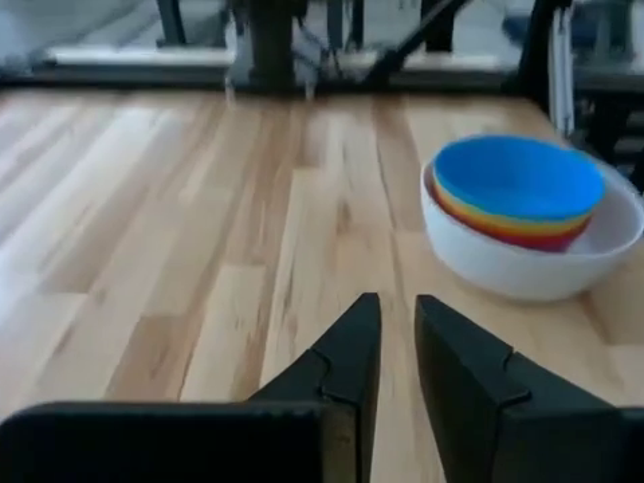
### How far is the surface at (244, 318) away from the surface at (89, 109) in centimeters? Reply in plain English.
The vector from the surface at (244, 318) to the surface at (89, 109) has a length of 43.5 centimetres.

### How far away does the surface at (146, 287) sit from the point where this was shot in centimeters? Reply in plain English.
The distance from the camera to the surface at (146, 287) is 33.2 centimetres.

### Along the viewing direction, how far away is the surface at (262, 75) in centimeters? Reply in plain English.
Looking through the camera, the surface at (262, 75) is about 59.5 centimetres away.

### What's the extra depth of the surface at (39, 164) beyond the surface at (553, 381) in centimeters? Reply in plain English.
The distance from the camera to the surface at (39, 164) exceeds that to the surface at (553, 381) by 41.6 centimetres.

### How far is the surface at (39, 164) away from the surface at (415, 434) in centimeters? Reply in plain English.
Going straight from the surface at (39, 164) to the surface at (415, 434) covers 46.0 centimetres.

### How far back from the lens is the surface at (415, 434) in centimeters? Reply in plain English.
The distance between the lens and the surface at (415, 434) is 23.7 centimetres.

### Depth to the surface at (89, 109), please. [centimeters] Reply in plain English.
The estimated depth of the surface at (89, 109) from the camera is 58.6 centimetres.

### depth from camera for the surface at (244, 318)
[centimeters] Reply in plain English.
The surface at (244, 318) lies at roughly 30.5 centimetres from the camera.

